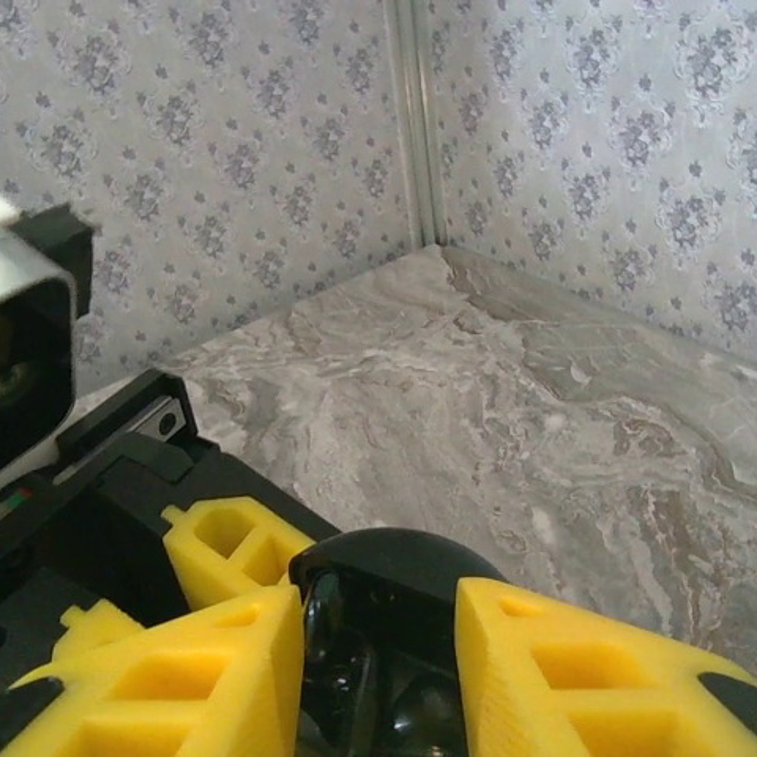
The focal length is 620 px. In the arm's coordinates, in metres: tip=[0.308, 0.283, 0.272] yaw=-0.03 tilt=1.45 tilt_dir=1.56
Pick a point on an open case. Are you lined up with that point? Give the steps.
Open case: at (388, 584)
Going straight down, the gripper lands at: (389, 658)
Error right in the picture ≈ 0.001 m
Error up in the picture ≈ 0.006 m
Picture right, in the arm's axes = (cos(yaw), sin(yaw)) = (cos(-0.03), sin(-0.03)) = (1.000, -0.030)
Picture up, in the arm's axes = (-sin(yaw), cos(yaw)) = (0.030, 1.000)
Move = error right × picture right + error up × picture up = 0.001 × (1.000, -0.030) + 0.006 × (0.030, 1.000) = (0.001, 0.006) m
Target = tip + move = (0.308, 0.283) + (0.001, 0.006) = (0.309, 0.289) m
Distance to move = √(0.001² + 0.006²) = 0.006 m
Lined up (within 0.02 m)? 0.006 < 0.02, so yes
